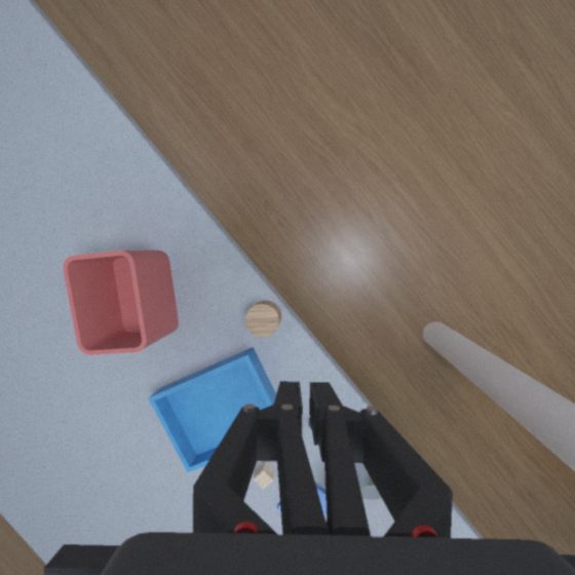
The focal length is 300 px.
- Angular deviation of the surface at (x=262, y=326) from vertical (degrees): 90
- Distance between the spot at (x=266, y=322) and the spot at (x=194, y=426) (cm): 20.9
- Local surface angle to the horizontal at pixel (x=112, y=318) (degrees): 90
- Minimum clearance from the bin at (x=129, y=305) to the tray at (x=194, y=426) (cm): 6.9
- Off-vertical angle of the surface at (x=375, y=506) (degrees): 8
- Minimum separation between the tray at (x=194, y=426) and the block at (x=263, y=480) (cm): 4.4
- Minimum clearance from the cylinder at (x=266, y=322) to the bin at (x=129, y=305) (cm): 10.9
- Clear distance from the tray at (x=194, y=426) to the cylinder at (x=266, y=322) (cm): 2.8
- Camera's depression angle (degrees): 80
